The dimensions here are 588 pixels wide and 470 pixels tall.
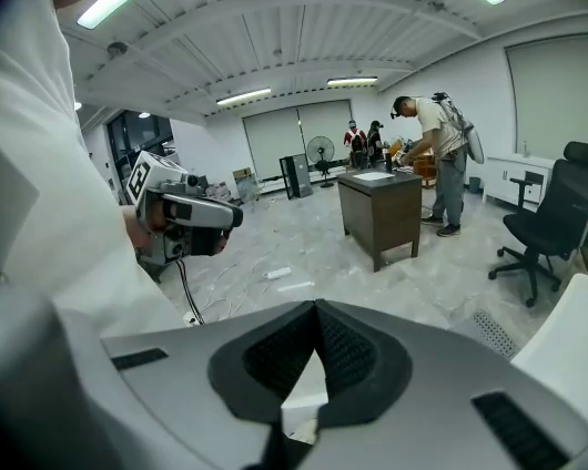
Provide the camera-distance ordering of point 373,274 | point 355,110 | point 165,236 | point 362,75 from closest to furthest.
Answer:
point 165,236 → point 373,274 → point 362,75 → point 355,110

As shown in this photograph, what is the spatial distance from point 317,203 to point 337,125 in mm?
3297

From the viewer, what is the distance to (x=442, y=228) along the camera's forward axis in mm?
1453

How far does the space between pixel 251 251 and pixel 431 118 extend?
2.513 m

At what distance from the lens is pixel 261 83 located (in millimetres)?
2975

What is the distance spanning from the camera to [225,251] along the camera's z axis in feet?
7.868

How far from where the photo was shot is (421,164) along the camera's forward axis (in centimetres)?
277.9

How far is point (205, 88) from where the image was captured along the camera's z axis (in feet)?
8.233

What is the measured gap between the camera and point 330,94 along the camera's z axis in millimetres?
4115

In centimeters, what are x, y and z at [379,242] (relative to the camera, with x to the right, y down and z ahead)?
(67.2, 6.5, 121.6)

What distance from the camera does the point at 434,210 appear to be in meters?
1.609

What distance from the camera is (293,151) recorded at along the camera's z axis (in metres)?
5.052

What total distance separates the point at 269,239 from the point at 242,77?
10.656ft

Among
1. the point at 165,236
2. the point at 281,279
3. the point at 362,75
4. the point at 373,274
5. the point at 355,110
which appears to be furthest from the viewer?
the point at 355,110

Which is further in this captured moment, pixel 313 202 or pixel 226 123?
pixel 226 123

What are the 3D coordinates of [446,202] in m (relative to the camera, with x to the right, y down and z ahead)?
(1.604, -0.320, 1.335)

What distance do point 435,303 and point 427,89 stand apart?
4.446m

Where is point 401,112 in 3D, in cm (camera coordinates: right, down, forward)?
(107.7, -125.3, 124.9)

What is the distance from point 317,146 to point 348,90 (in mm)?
2361

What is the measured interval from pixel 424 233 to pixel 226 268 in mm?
2342

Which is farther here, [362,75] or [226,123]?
[226,123]

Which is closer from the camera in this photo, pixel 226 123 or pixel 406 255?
pixel 406 255

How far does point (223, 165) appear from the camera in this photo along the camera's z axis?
5001mm
